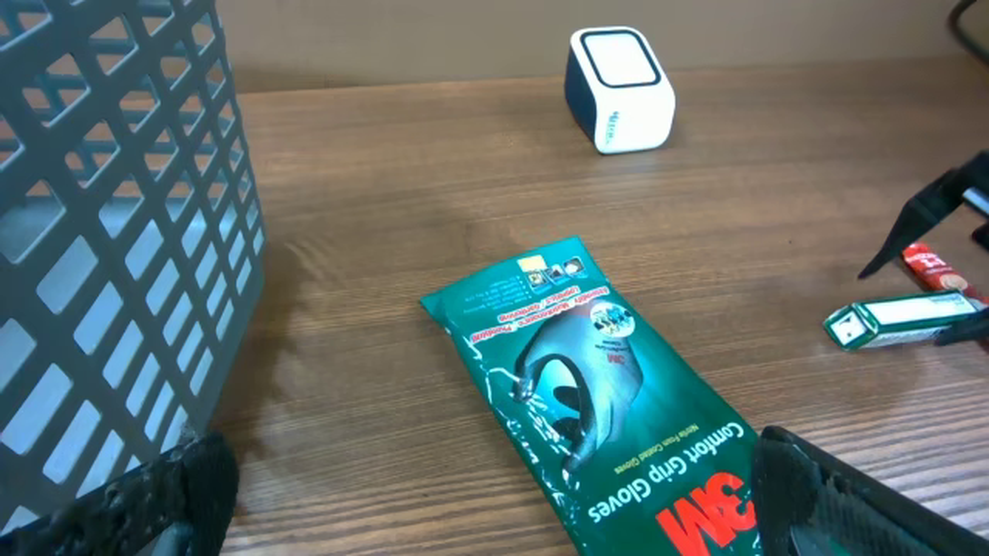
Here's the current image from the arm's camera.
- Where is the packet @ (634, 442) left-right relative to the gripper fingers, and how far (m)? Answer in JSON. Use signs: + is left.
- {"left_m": -0.080}
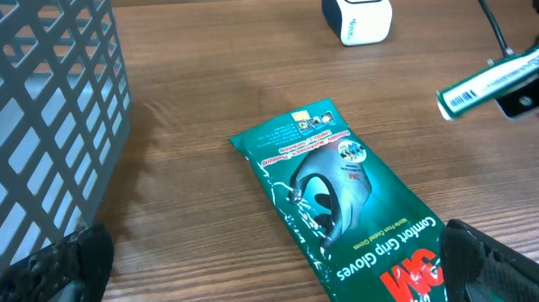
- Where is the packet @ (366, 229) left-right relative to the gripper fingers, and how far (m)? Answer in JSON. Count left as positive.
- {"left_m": -0.080}
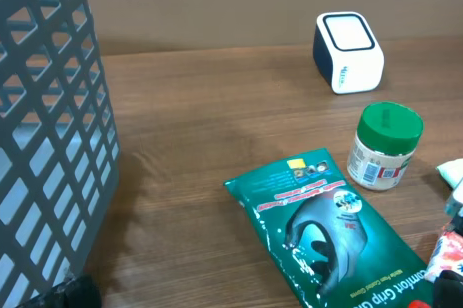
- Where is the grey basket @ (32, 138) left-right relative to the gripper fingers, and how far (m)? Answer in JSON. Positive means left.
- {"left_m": 0.141}
